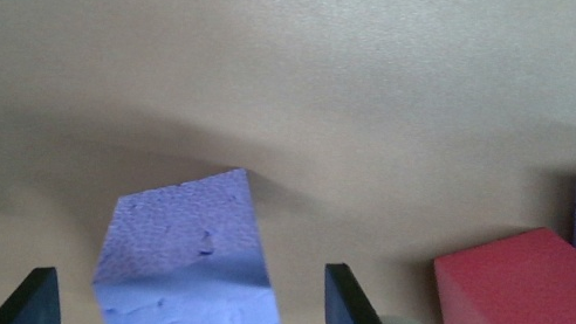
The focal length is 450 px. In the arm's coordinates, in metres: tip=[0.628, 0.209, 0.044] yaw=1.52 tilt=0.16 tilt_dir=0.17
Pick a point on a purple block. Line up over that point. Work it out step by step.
Purple block: pixel (182, 288)
Spot straight below the gripper: (193, 270)
Gap right in the picture ≈ -0.003 m
Gap up in the picture ≈ 0.003 m
Picture right, in the arm's axes = (cos(yaw), sin(yaw)) = (cos(1.52), sin(1.52)) = (0.051, 0.999)
Picture up, in the arm's axes = (-sin(yaw), cos(yaw)) = (-0.999, 0.051)
Move = gap right * picture right + gap up * picture up = -0.003 * (0.051, 0.999) + 0.003 * (-0.999, 0.051) = (-0.003, -0.003) m
Goal = tip + move = (0.628, 0.209) + (-0.003, -0.003) = (0.625, 0.206) m
Length of the move = sqrt((-0.003)^2 + (-0.003)^2) = 0.004 m
Lined up to begin with (within 0.02 m)? 0.004 < 0.02, so yes
